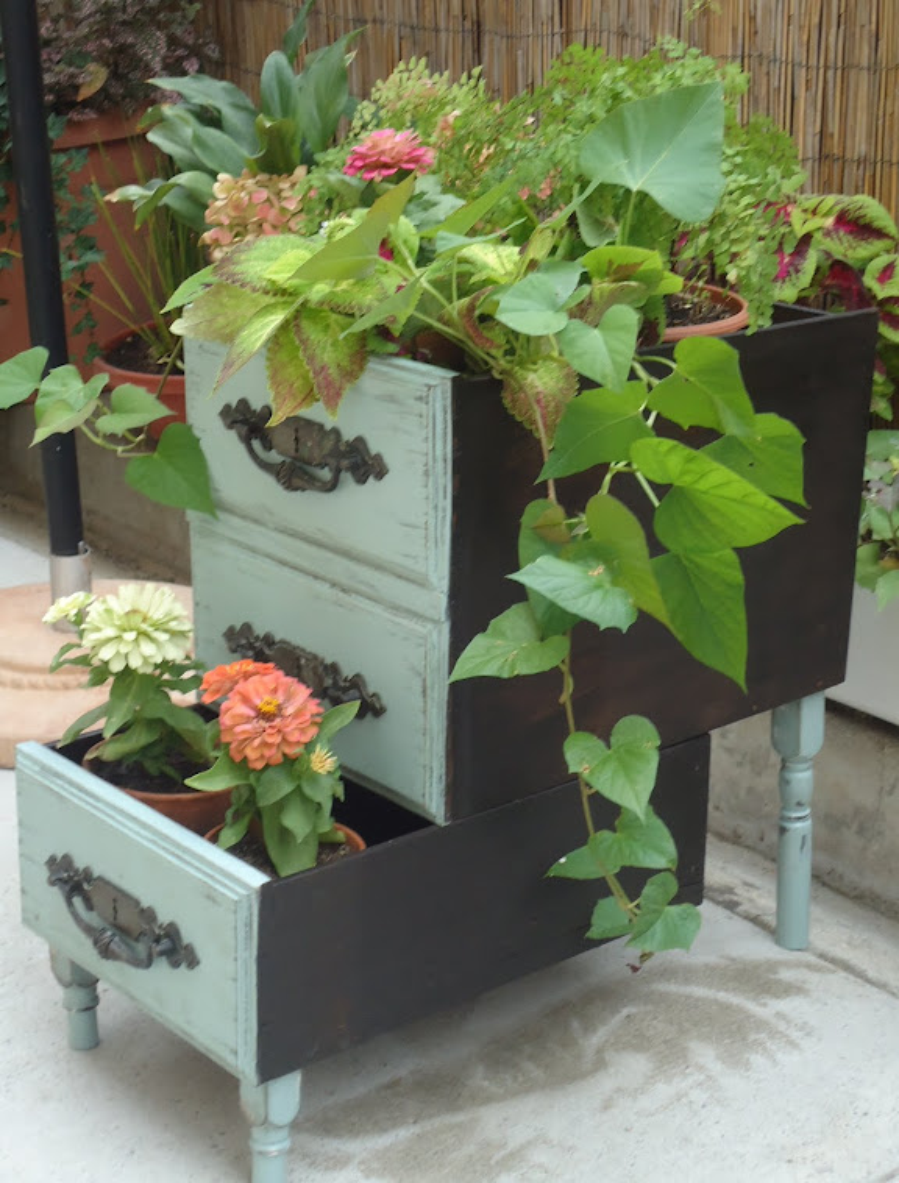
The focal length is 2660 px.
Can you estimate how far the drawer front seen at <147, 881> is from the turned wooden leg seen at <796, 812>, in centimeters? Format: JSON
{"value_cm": 67.7}
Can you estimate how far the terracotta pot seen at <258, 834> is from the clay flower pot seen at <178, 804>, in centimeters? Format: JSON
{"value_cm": 7.4}
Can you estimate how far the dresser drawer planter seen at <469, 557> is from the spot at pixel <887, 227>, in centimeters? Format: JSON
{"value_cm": 66.7}
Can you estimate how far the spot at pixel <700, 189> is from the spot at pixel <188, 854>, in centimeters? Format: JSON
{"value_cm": 65.5}
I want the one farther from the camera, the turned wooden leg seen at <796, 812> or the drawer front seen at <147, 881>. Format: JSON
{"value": "turned wooden leg"}
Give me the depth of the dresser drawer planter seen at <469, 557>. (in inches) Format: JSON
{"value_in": 82.3}
